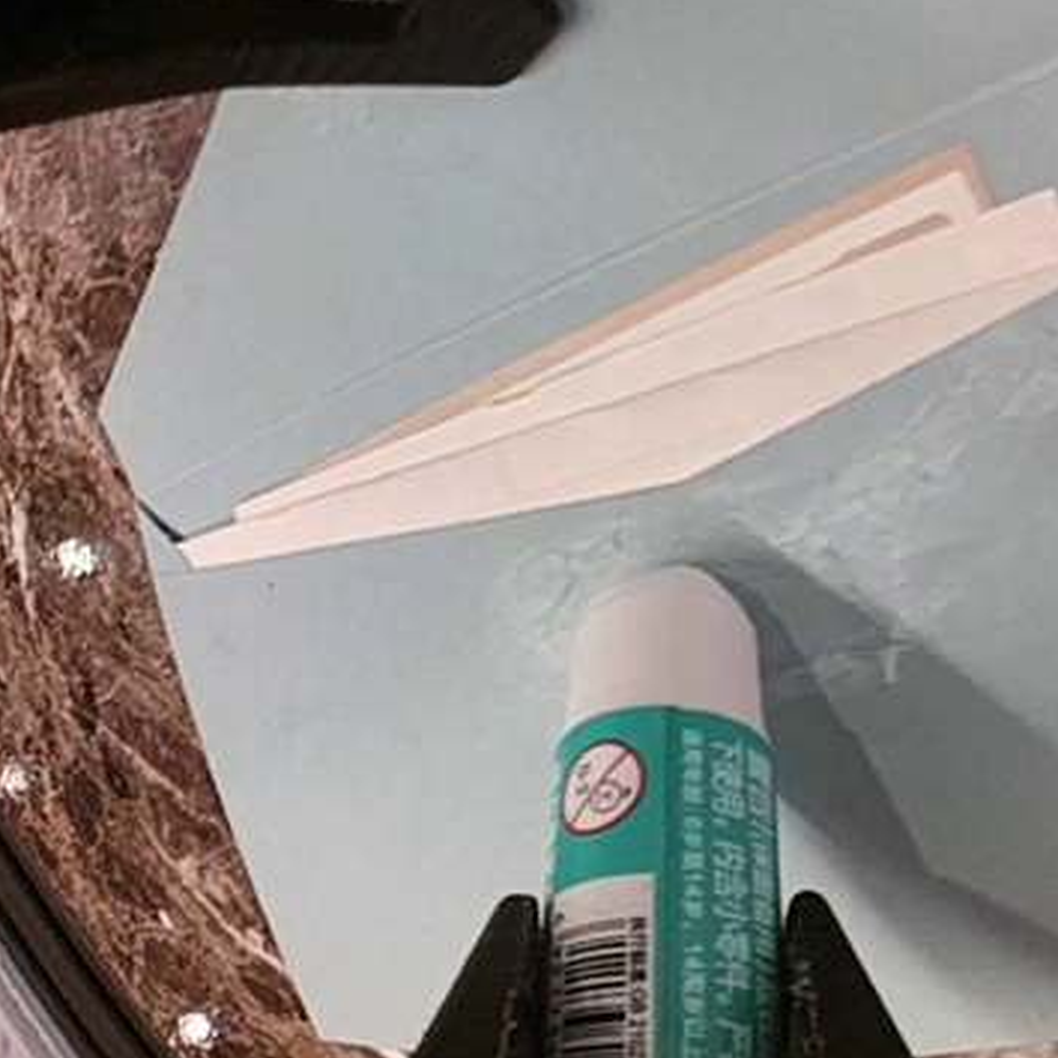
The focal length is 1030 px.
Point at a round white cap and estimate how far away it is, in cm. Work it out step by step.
Pixel: (667, 641)
Edge pixels: (576, 645), (758, 651)
Span in pixels = √((758 - 576)² + (651 - 645)²) = 182 px
Real span ≈ 2.0 cm
Distance from the camera = focal length · real span / span in pixels = 1030 · 2.0 / 182 = 11.3 cm
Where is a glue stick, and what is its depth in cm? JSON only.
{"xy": [661, 1035], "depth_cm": 6.8}
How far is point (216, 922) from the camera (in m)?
0.177
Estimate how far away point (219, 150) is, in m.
0.133
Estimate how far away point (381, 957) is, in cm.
15.4
